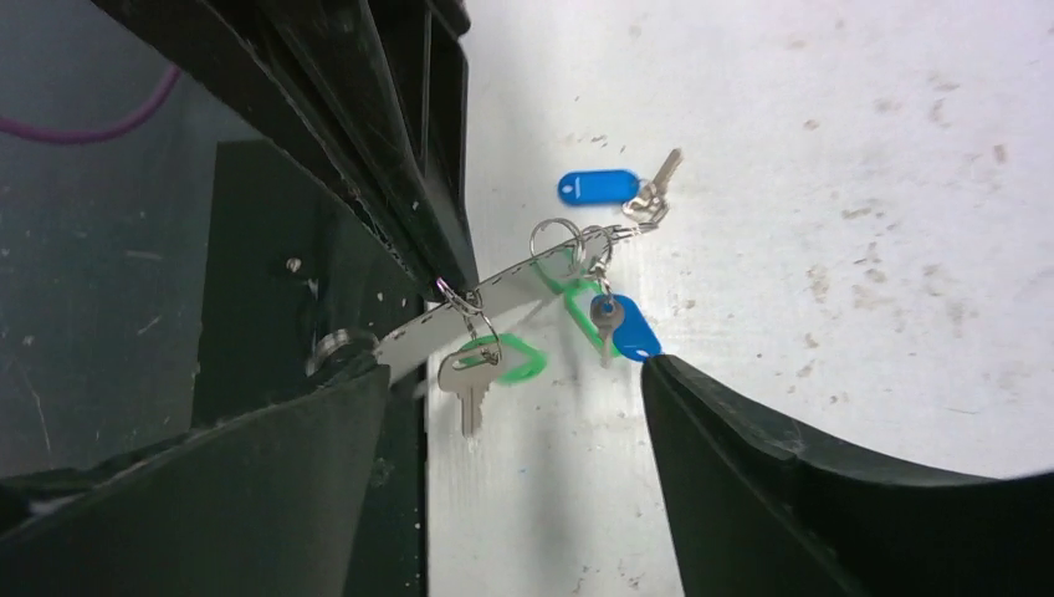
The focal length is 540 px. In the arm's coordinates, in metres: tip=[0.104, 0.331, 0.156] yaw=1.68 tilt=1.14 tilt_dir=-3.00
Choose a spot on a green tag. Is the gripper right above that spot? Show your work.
Green tag: pixel (525, 372)
Where the gripper would land: (536, 403)
Gap right in the picture ≈ -0.005 m
Gap up in the picture ≈ 0.017 m
Picture right, in the arm's axes = (cos(yaw), sin(yaw)) = (cos(1.68), sin(1.68)) = (-0.109, 0.994)
Picture up, in the arm's axes = (-sin(yaw), cos(yaw)) = (-0.994, -0.109)
Move = gap right × picture right + gap up × picture up = -0.005 × (-0.109, 0.994) + 0.017 × (-0.994, -0.109) = (-0.016, -0.007) m
Goal = tip + move = (0.104, 0.331) + (-0.016, -0.007) = (0.088, 0.324) m
Length of the move = √((-0.016)² + (-0.007)²) = 0.017 m
Lined up (within 0.02 m)? 0.017 < 0.02, so yes
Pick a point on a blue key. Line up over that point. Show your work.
Blue key: pixel (591, 187)
Where the gripper would land: (536, 403)
Gap right in the picture ≈ 0.035 m
Gap up in the picture ≈ 0.127 m
Picture right, in the arm's axes = (cos(yaw), sin(yaw)) = (cos(1.68), sin(1.68)) = (-0.109, 0.994)
Picture up, in the arm's axes = (-sin(yaw), cos(yaw)) = (-0.994, -0.109)
Move = gap right × picture right + gap up × picture up = 0.035 × (-0.109, 0.994) + 0.127 × (-0.994, -0.109) = (-0.130, 0.021) m
Goal = tip + move = (0.104, 0.331) + (-0.130, 0.021) = (-0.026, 0.352) m
Length of the move = √((-0.130)² + 0.021²) = 0.132 m
Lined up before the move (within 0.02 m)? 0.132 ≥ 0.02, so no
